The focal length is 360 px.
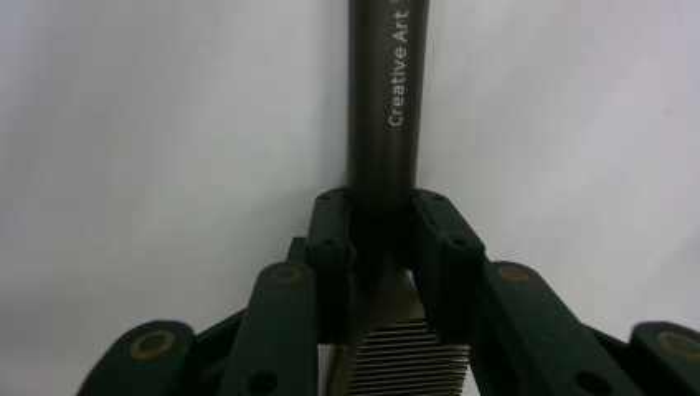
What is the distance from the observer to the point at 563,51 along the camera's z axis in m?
0.101

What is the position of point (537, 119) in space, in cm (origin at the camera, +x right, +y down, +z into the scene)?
(5.6, -2.3, 10.6)

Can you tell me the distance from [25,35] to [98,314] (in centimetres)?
8.4

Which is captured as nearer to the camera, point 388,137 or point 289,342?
point 289,342

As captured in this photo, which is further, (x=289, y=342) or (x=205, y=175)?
(x=205, y=175)

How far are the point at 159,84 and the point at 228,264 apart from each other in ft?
0.185

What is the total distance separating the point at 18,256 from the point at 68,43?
6.6cm

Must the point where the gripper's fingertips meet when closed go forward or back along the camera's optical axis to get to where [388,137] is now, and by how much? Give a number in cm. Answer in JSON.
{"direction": "back", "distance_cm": 3.7}

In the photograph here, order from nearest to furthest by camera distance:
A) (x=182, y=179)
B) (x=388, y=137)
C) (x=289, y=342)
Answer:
(x=289, y=342), (x=388, y=137), (x=182, y=179)

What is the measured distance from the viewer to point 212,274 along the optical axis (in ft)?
0.377

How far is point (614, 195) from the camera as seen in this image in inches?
4.61

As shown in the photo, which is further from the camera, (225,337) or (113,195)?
(113,195)

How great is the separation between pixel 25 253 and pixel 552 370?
0.455 feet

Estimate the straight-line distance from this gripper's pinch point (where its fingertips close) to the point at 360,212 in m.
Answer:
0.029

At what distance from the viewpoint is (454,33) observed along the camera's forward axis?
9.7 centimetres

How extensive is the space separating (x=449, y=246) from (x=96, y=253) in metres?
0.105

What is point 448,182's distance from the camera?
0.111 meters

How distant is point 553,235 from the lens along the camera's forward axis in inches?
4.74

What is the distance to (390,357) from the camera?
0.094 metres

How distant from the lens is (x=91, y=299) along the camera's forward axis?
4.52 inches

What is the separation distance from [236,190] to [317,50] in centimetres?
4.6

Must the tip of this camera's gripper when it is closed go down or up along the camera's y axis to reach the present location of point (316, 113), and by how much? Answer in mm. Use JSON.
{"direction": "up", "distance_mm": 30}

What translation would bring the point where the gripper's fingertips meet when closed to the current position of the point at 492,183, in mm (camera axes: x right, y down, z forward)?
(36, -11, 0)

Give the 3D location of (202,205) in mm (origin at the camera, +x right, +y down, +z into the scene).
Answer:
(-44, 2, 107)

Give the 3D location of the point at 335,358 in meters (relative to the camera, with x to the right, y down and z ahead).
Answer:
(-0.004, 0.044, 0.097)

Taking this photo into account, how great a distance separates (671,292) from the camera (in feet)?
0.435

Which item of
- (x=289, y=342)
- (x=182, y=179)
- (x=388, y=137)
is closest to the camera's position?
(x=289, y=342)
